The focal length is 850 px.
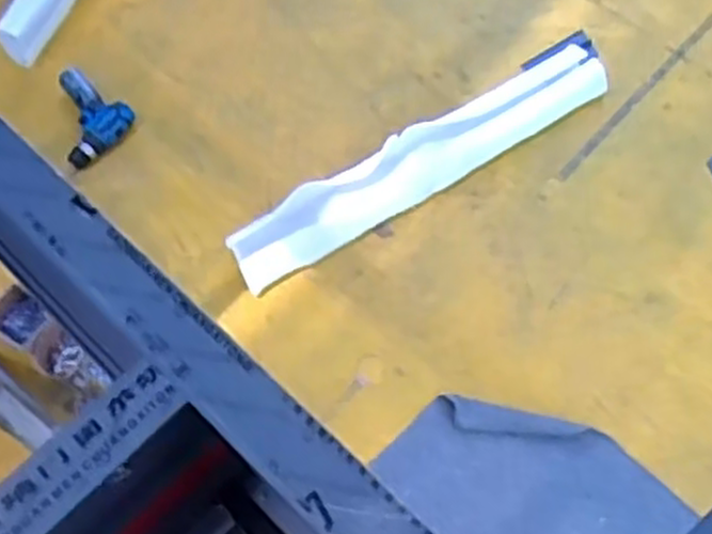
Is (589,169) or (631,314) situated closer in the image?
(631,314)

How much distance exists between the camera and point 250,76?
1.748 m

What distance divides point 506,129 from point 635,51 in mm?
307

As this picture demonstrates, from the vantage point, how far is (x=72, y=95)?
5.631 feet

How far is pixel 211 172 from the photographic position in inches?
65.77

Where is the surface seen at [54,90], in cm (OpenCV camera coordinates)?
(-59.8, -35.2, 172.5)

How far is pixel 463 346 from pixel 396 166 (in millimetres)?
355

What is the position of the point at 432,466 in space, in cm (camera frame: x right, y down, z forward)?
(12.4, 32.2, 137.0)

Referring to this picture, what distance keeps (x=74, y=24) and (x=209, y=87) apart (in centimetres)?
35.8

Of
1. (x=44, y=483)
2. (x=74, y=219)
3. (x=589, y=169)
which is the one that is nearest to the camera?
(x=44, y=483)

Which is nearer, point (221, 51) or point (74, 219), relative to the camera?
point (74, 219)

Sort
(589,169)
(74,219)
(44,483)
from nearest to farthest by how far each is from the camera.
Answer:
(44,483)
(74,219)
(589,169)

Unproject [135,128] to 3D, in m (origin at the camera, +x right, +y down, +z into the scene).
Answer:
(-0.441, -0.277, 1.727)

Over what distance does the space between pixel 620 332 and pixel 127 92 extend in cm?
108.1

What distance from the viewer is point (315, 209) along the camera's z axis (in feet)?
5.095

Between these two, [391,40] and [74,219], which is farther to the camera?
[391,40]

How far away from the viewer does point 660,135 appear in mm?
1551

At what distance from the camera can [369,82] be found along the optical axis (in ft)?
5.575

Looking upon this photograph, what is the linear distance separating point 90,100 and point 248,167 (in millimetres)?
341

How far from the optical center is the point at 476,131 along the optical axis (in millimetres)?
1566

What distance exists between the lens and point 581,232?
150.1 cm

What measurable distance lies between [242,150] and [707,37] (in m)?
0.921

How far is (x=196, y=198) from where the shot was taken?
1.619m
